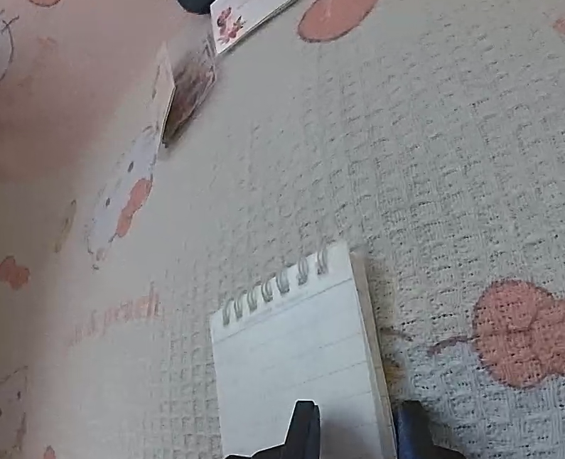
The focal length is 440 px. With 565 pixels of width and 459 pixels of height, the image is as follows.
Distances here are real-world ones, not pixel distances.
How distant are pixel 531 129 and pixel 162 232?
0.702ft

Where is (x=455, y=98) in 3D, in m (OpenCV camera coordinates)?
(0.058, -0.048, 0.139)

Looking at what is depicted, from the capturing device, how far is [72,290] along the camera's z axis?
37.8cm

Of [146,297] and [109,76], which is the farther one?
[109,76]

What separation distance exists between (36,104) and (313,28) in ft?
1.548

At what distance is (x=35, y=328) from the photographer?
1.499 ft

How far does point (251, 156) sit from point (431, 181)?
0.107 m

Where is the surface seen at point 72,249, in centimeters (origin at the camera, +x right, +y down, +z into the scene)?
(-21.9, 1.3, 41.7)

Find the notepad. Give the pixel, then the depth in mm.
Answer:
(301,359), 140 mm

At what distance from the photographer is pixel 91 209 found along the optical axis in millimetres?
410

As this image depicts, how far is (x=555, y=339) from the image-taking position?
0.290 feet

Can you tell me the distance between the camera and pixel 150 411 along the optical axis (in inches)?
8.32

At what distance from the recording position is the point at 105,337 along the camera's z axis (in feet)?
0.933

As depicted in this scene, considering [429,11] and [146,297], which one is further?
[146,297]

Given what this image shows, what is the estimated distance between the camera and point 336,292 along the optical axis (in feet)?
0.459

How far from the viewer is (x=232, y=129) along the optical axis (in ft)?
0.802

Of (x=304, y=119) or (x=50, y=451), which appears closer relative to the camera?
(x=304, y=119)

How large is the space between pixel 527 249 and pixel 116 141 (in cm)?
40.8
